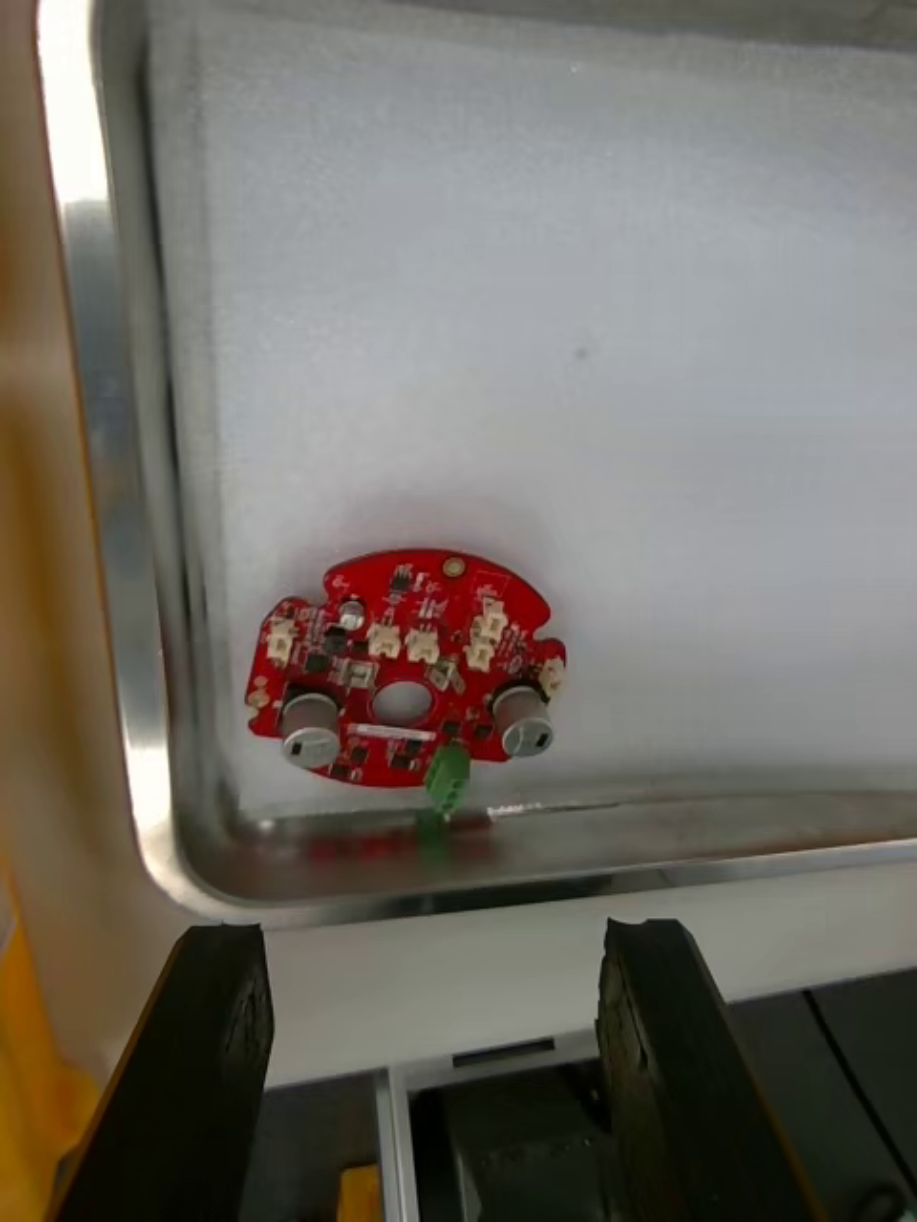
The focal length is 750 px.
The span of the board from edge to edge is ninety-two millimetres.
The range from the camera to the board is two hundred nineteen millimetres.
